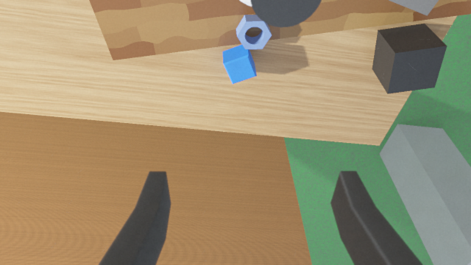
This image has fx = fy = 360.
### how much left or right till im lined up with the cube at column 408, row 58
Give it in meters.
right: 0.141 m

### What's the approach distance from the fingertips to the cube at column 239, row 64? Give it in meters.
0.190 m

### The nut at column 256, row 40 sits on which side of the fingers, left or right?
right

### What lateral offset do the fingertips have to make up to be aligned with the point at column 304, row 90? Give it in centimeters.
right: 6.9 cm

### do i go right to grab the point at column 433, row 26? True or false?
true

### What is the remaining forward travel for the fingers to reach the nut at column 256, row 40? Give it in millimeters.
207 mm

